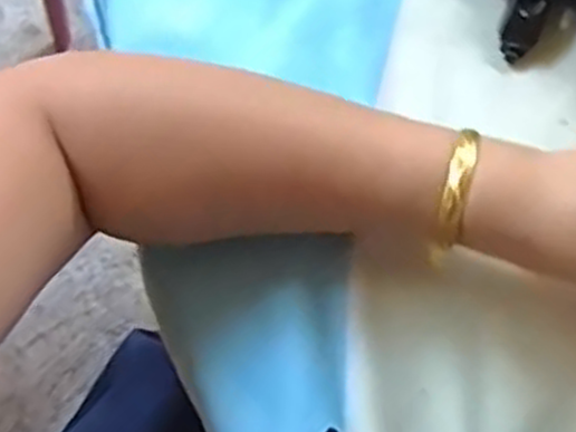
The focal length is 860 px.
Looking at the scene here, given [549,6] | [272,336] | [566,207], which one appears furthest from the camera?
[549,6]

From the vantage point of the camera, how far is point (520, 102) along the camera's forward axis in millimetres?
399

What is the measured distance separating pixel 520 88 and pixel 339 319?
0.141 metres

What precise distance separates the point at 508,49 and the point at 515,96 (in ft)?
0.077

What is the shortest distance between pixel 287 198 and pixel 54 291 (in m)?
0.969

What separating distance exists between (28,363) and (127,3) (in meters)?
0.908

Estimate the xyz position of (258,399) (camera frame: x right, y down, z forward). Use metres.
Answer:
(-0.012, 0.076, 0.363)

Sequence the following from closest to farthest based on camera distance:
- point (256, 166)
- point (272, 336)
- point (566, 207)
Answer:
1. point (566, 207)
2. point (256, 166)
3. point (272, 336)

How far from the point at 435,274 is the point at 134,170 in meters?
0.133

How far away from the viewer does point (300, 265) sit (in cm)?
36.9

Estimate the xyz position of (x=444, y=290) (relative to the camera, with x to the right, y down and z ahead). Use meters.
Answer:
(0.066, 0.031, 0.364)

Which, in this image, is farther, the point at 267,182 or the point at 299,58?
the point at 299,58

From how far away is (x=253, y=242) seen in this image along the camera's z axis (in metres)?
0.369

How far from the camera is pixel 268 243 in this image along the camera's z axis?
1.212ft

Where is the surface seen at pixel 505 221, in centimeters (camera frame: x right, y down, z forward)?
(7.8, 0.2, 30.8)

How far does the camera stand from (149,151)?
32.8cm

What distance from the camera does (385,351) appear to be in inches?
14.05

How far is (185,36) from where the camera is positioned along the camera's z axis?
0.422m

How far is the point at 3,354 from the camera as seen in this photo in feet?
3.990

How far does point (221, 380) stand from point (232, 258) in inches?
2.01

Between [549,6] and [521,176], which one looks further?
[549,6]

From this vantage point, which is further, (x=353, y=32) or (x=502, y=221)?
(x=353, y=32)

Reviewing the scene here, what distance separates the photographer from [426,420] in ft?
1.133
